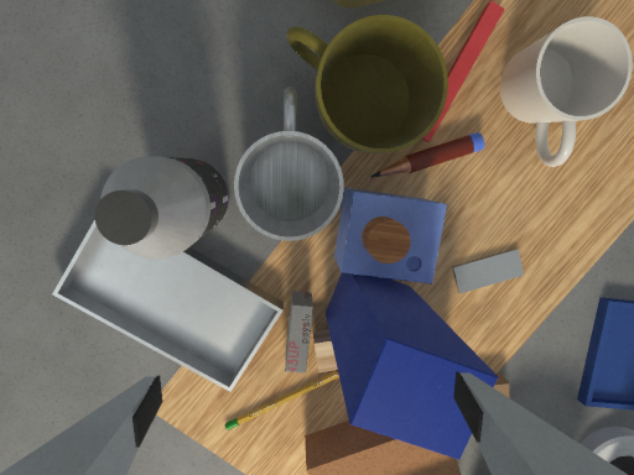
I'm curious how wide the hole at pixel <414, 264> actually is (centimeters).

1.3

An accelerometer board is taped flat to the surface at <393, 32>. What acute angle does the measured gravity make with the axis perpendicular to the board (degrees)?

88

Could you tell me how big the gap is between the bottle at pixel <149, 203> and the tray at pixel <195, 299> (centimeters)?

0.9

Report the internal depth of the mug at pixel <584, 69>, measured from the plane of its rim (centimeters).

6.3

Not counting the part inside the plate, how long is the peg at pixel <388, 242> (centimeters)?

2.6

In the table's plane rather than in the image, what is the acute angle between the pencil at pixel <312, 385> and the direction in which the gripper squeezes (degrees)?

25

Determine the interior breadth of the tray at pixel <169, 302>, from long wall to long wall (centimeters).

8.7

